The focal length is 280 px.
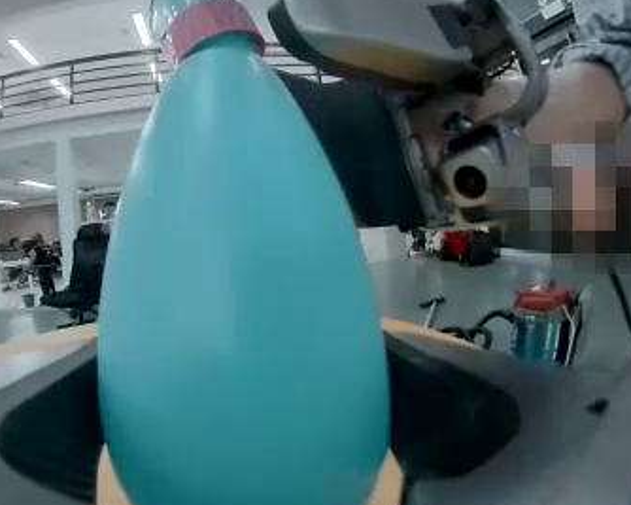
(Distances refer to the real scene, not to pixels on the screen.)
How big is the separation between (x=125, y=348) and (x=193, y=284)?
2.4 cm

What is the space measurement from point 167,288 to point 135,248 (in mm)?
12

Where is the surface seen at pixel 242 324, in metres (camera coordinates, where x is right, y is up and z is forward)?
(-0.014, -0.015, 0.057)

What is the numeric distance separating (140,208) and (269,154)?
3.2cm

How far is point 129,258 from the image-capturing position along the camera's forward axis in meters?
0.055

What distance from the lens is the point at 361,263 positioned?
0.069 metres

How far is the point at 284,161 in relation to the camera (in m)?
0.063

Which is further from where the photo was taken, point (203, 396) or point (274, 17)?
point (274, 17)

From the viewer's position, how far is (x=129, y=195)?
5.7 centimetres

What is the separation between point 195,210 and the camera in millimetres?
55

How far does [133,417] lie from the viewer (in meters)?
0.055

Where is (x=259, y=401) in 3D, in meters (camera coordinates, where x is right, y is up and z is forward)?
(-0.010, -0.031, 0.057)

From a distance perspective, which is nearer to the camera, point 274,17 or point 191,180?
point 191,180

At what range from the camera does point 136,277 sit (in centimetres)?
5.5

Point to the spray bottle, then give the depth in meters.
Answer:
(244, 339), 0.057 meters

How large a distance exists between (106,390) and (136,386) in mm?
12

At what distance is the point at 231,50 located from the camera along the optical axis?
0.073 m
